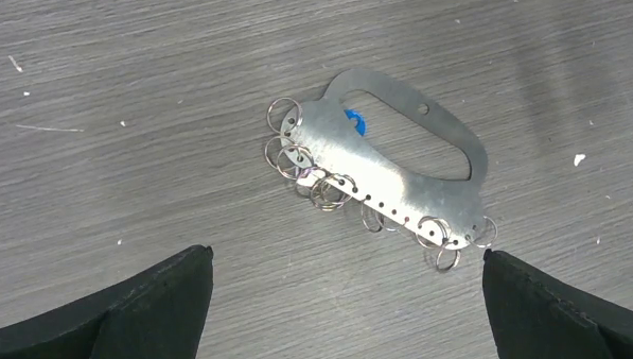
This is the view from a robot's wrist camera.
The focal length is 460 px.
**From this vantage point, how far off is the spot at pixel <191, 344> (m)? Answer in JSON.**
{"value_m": 0.130}

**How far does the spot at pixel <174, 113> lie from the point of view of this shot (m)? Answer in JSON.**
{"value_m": 0.292}

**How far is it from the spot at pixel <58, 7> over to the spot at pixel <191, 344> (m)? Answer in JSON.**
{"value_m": 0.242}

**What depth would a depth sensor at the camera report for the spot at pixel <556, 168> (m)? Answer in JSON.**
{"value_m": 0.314}

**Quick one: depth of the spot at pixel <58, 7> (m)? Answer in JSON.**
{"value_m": 0.285}

